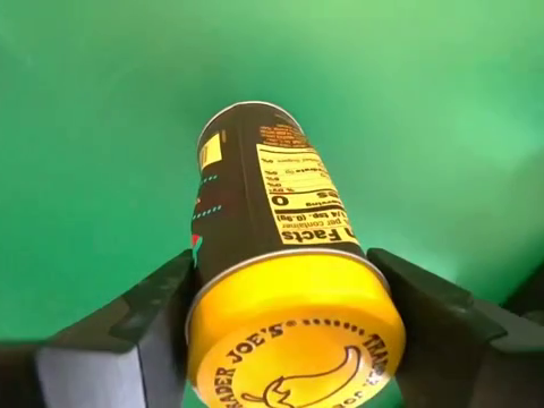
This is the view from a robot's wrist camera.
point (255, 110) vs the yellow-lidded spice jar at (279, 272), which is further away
Point (255, 110).

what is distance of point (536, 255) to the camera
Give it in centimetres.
21.6 centimetres.

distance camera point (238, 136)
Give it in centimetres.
11.8 centimetres.

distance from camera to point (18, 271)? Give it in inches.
9.5 inches.

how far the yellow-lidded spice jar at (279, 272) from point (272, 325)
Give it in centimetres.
1.0 centimetres.

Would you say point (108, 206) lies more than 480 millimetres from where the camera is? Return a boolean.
False

